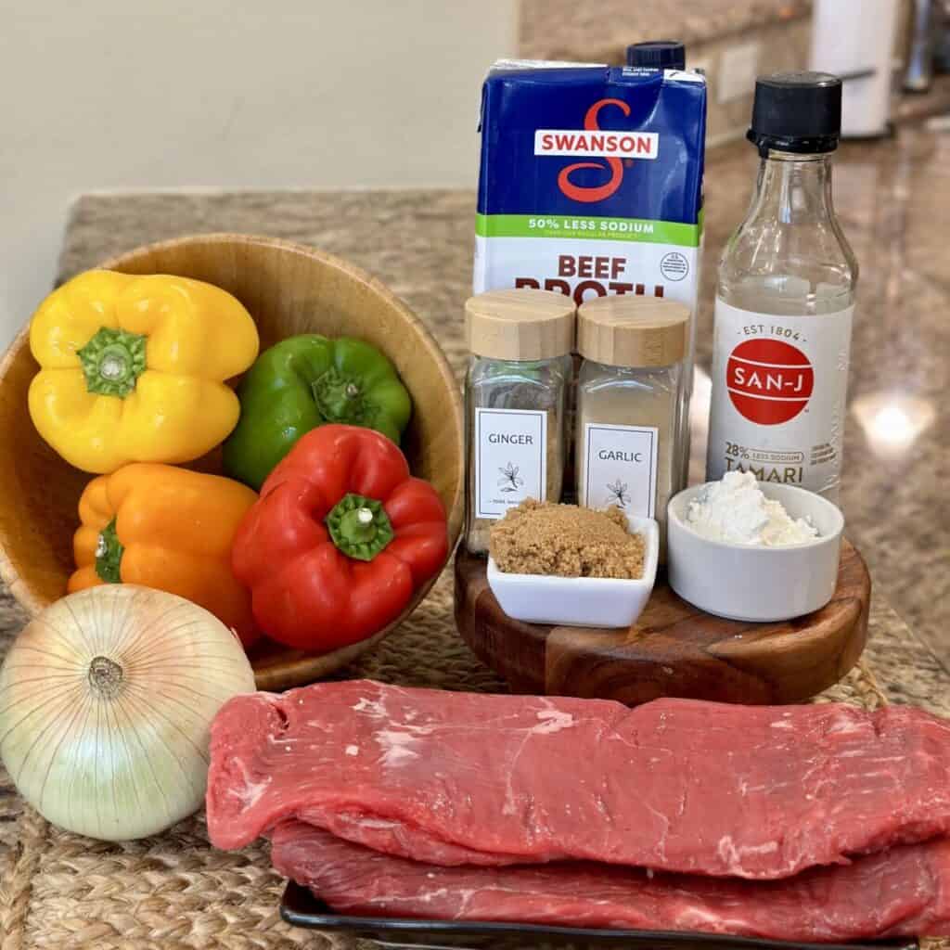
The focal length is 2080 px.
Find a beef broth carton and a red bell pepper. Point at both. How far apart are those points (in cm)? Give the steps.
Beef broth carton: at (594, 183), depth ≈ 83.7 cm
Red bell pepper: at (339, 539), depth ≈ 84.6 cm
Gap across the image ≈ 17.7 cm
Depth gap = 84.6 − 83.7 = 0.9 cm
Total distance = √(gap across the image² + depth gap²) = √(17.7² + 0.9²) = 17.7 cm
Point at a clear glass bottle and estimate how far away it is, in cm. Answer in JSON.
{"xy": [786, 301], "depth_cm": 84.1}
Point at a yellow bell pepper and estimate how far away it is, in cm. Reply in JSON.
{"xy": [137, 367], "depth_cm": 89.0}
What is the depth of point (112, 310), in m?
0.891
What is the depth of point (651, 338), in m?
0.802
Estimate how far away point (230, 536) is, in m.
0.870
